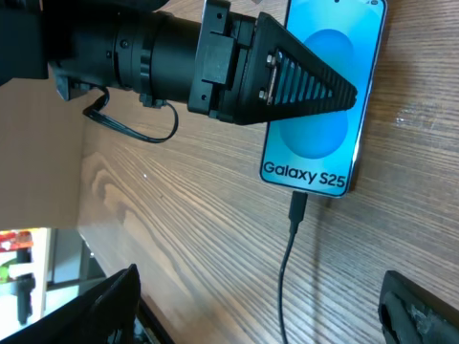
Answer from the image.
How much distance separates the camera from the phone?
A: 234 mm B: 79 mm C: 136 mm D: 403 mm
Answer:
A
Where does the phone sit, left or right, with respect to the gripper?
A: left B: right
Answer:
B
